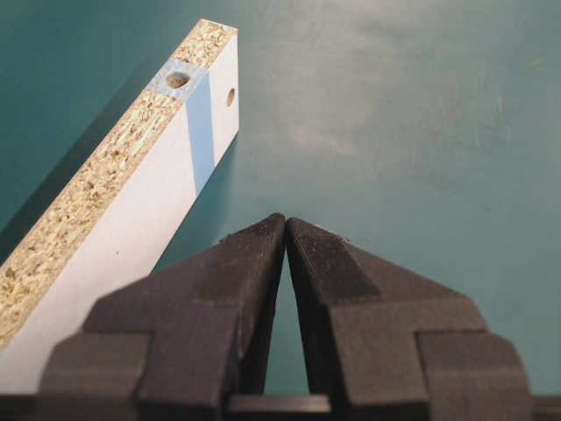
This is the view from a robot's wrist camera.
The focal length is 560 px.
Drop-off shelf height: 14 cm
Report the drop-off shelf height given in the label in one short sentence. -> The drop-off shelf height is 14 cm.
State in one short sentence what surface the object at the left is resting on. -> It is resting on a dark green surface.
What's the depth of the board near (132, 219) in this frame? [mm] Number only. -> 180
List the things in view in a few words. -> particle board piece, gripper fingers, green surface
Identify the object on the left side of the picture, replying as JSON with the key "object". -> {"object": "white-faced particle board piece"}
